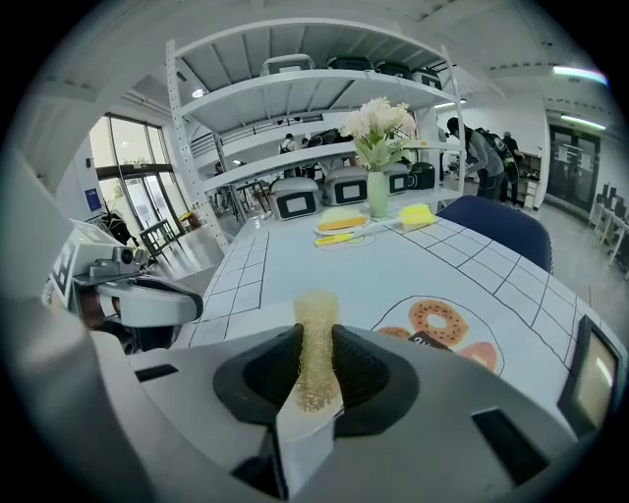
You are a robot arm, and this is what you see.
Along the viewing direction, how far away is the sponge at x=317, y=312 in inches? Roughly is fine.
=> The sponge at x=317, y=312 is at a depth of 4 inches.
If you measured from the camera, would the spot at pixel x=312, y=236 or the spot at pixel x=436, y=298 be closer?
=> Weighing the spot at pixel x=312, y=236 against the spot at pixel x=436, y=298 for camera distance, the nearer is the spot at pixel x=436, y=298.
